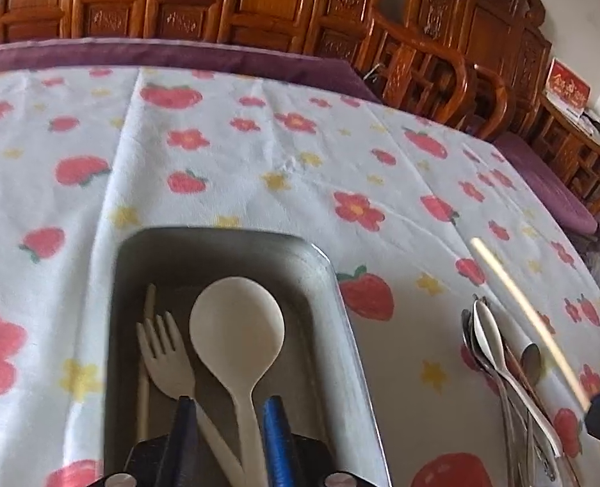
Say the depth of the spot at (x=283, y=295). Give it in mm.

Approximately 263 mm.

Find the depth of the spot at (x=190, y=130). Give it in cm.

Approximately 40.5 cm.

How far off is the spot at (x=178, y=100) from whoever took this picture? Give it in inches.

Approximately 17.9 in.

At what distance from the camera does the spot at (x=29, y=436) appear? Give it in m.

Approximately 0.149 m.

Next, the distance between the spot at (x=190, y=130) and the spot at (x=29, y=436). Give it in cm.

Approximately 34.0 cm.

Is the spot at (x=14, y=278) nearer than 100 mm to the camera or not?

No.

